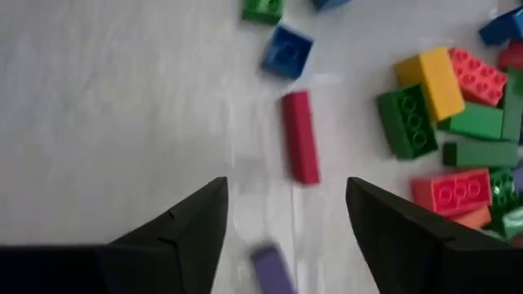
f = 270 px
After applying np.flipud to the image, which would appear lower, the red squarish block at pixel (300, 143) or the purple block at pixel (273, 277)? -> The red squarish block.
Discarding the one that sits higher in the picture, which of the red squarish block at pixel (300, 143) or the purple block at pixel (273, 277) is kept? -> The purple block.
